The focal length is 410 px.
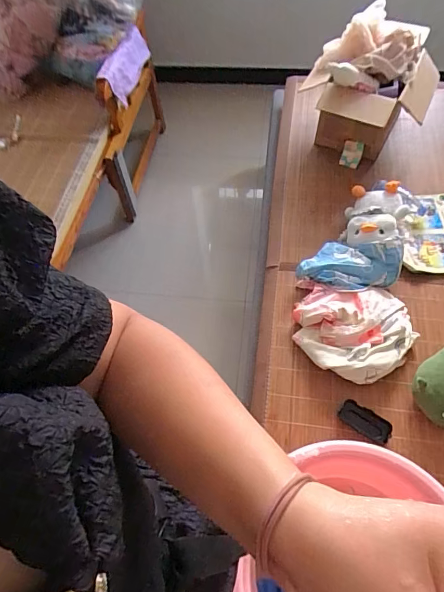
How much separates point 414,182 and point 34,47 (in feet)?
4.913

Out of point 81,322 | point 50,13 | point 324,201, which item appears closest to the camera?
point 81,322

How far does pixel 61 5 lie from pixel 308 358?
1.540 metres

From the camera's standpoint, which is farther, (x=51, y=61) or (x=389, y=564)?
(x=51, y=61)

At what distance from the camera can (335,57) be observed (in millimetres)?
1312

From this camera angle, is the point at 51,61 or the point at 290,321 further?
the point at 51,61

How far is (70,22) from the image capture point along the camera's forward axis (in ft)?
4.995

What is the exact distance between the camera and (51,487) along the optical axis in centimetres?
17.9

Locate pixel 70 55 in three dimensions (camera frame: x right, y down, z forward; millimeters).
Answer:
(-575, -915, 1555)

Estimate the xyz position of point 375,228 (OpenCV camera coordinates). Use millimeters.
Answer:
(399, -175, 1065)

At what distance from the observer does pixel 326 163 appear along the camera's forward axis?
1.351 m

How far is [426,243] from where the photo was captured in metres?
1.149

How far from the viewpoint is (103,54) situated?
1552 millimetres

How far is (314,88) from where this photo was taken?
1273mm

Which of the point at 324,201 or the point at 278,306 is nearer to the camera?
the point at 278,306

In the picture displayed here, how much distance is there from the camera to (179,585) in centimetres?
33.2

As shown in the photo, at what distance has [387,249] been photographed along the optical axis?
1.035 meters

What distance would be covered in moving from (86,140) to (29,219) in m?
1.387

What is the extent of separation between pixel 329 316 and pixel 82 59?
1365 mm

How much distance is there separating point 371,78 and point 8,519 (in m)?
1.373

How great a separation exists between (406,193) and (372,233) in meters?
0.222

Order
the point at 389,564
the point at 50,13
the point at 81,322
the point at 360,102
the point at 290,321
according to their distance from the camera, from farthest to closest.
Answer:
the point at 50,13
the point at 360,102
the point at 290,321
the point at 81,322
the point at 389,564

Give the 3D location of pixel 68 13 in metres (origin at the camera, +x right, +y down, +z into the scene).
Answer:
(-0.561, -1.032, 1.492)
